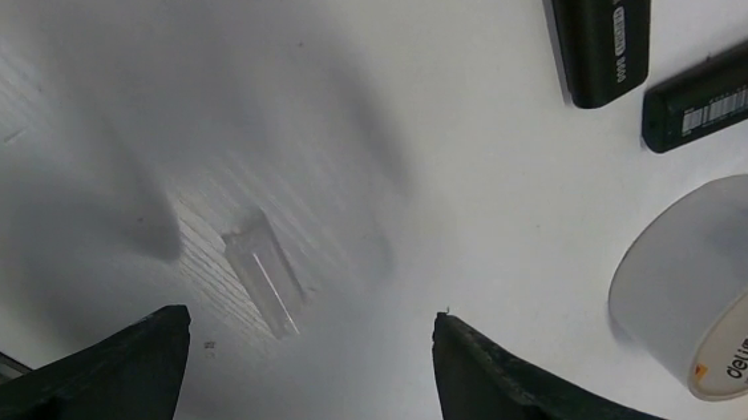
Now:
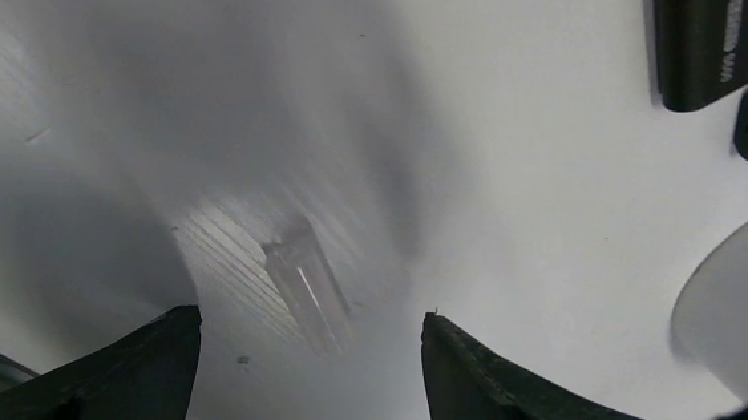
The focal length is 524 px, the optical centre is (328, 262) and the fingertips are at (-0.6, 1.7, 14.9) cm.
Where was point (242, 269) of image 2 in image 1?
[204, 257]
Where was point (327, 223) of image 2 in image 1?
[280, 215]
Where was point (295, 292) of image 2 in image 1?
[253, 279]
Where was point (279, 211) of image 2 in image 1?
[236, 204]
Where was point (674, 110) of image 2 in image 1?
[583, 108]
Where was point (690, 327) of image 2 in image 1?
[626, 310]
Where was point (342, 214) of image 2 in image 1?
[294, 206]
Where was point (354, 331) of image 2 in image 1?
[310, 315]
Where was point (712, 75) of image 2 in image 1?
[610, 75]
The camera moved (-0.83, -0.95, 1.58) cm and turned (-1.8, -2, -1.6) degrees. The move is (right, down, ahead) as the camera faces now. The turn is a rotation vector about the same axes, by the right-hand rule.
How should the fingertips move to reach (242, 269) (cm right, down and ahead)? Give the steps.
In image 1: (204, 257)
Lens distortion: small
Without the rotation = (204, 257) rotated by (1.8, 2, 1.6) degrees = (223, 237)
Shift in y = 237 - 269 = -32 px
Pixels from centre = 237 - 262 = -25 px
Depth = (focal length * move down - pixels from centre * move ahead) / shift = (524 * (-0.95) - (-25) * 1.58) / (-32) = (-497.8 - (-39.5)) / (-32) = -458.3 / (-32) = 14.3 cm
Right of the camera = (x - centre x) * depth / focal length = (242 - 328) * 14.3 / 524 = -2.3 cm
Down from the camera = (y - centre y) * depth / focal length = (269 - 262) * 14.3 / 524 = 0.2 cm
Offset = (right, down, depth) - fingertips = (-2.3, 0.2, 14.3) - (-0.6, 1.7, 14.9) = (-1.7, -1.5, -0.6) cm
If I closed now, would that point be between the fingertips? maybe
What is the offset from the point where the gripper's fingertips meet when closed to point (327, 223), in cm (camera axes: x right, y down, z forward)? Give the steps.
In image 1: (280, 215)
Lens distortion: small
Without the rotation = (280, 215) rotated by (1.8, 2, 1.6) degrees = (300, 197)
Shift in x = 300 - 327 = -27 px
Pixels from centre = 300 - 328 = -28 px
Depth = (focal length * move right - pixels from centre * move ahead) / shift = (524 * (-0.83) - (-28) * 1.58) / (-27) = (-434.92 - (-44.24)) / (-27) = -390.68 / (-27) = 14.5 cm
Right of the camera = (x - centre x) * depth / focal length = (327 - 328) * 14.5 / 524 = 0.0 cm
Down from the camera = (y - centre y) * depth / focal length = (223 - 262) * 14.5 / 524 = -1.1 cm
Offset = (right, down, depth) - fingertips = (0.0, -1.1, 14.5) - (-0.6, 1.7, 14.9) = (0.6, -2.8, -0.4) cm
If I closed now, would that point be between the fingertips? no
